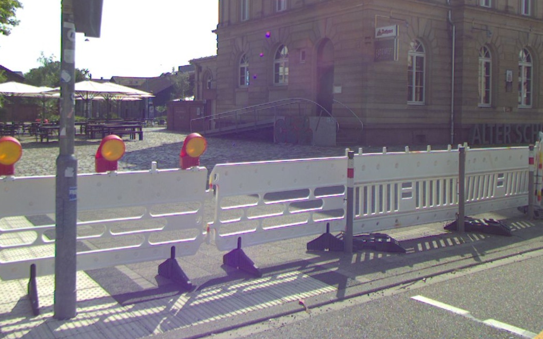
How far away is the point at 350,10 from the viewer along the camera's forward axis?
2105 cm

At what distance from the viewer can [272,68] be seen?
2617 centimetres

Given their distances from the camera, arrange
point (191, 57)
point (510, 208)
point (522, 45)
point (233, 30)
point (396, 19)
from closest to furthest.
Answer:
point (510, 208) → point (396, 19) → point (522, 45) → point (233, 30) → point (191, 57)

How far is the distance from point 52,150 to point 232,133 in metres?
10.2

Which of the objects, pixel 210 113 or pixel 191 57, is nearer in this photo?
pixel 210 113

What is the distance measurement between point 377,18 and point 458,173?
14443 millimetres

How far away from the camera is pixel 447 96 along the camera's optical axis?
76.5ft

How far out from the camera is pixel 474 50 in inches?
921

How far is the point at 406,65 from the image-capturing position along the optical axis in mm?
21679

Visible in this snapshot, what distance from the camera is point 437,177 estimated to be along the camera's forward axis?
7.13 m

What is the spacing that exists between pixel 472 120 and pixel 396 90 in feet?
14.8

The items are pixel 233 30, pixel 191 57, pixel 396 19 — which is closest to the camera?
pixel 396 19

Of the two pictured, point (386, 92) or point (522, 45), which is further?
point (522, 45)

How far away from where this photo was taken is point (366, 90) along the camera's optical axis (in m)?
20.7

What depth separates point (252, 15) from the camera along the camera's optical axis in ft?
88.7

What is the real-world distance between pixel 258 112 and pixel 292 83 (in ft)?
9.94

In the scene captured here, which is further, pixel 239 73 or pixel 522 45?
pixel 239 73

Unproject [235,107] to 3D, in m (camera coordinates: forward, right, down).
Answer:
(28.72, -1.99, -3.27)

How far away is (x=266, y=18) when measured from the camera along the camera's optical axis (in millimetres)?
25780

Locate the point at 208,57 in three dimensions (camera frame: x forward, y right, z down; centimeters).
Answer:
(4138, -502, -863)

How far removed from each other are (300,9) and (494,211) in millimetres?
17058

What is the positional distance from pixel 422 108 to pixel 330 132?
16.3ft

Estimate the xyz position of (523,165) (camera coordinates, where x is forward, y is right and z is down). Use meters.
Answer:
(8.84, 4.06, -0.08)
